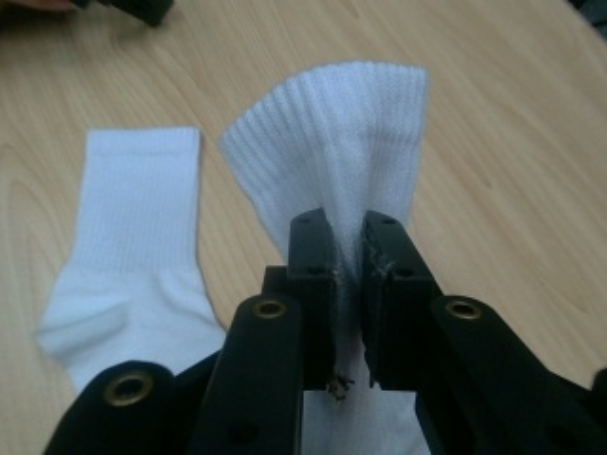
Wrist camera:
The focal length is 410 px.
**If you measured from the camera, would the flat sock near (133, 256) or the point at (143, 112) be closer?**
the flat sock near (133, 256)

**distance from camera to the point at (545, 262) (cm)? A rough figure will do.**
roughly 27 cm

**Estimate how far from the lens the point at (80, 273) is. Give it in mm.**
roughly 234 mm

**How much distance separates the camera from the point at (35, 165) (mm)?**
roughly 258 mm

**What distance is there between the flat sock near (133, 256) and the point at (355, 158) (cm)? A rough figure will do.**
roughly 18 cm

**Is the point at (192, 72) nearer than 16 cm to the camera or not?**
no

